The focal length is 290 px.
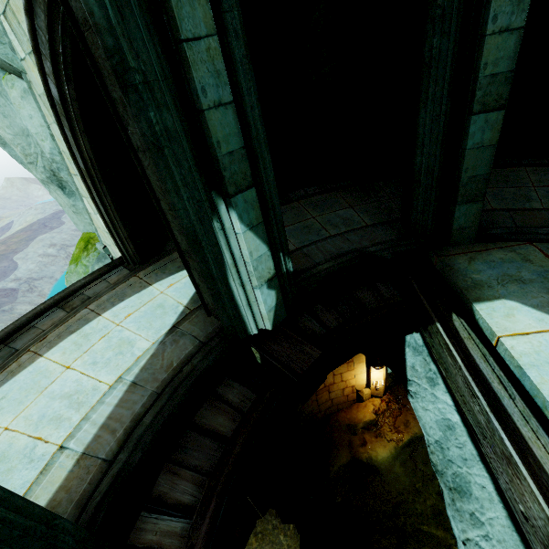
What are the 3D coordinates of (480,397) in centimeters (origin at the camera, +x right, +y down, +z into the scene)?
(210, 125, 296)

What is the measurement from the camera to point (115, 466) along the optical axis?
2.87 meters

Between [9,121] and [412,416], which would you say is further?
[412,416]

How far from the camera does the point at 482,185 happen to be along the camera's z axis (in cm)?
401

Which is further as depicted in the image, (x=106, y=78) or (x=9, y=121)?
(x=9, y=121)

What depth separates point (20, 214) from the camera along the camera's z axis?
55.0 m

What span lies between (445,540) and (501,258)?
36.5ft

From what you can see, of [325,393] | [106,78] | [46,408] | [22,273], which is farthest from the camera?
[22,273]

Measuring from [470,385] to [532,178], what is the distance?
514 cm

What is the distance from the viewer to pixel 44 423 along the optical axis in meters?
3.52

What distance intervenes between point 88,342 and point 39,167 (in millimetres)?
4673

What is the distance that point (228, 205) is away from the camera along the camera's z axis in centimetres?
297

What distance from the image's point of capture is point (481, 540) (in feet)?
11.1

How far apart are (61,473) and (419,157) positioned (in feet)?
18.6

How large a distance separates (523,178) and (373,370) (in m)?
7.71

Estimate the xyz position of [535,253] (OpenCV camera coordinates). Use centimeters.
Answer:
(380, -31, 415)

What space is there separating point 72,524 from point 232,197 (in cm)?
289

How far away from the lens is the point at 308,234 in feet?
18.9

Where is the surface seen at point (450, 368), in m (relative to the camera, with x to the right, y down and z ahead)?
(2.17, 1.15, 3.56)

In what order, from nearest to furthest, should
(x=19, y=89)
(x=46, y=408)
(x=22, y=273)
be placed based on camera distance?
(x=46, y=408), (x=19, y=89), (x=22, y=273)

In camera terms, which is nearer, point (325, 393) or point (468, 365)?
point (468, 365)

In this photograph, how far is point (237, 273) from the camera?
3416 mm

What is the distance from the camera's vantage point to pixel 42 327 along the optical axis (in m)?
5.07
